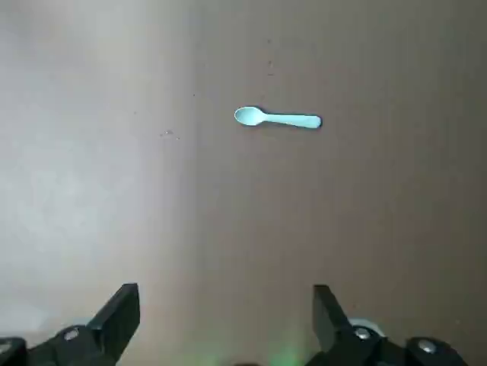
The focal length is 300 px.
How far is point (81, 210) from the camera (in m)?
0.583
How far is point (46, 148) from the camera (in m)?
0.560
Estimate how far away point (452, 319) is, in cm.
61.4
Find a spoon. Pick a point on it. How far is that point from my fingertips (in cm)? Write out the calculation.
Where the fingertips would meet: pixel (228, 287), depth: about 15.6 cm
Spoon: pixel (251, 116), depth: about 53.8 cm
Forward = object depth - fingertip depth = 53.8 - 15.6 = 38.2 cm
Right of the fingertips: about 2.1 cm
Down from the fingertips: about -17.8 cm
Straight-line distance = sqrt(forward^2 + right^2 + down^2) = sqrt(38.2^2 + 2.1^2 + (-17.8)^2) = 42.2 cm
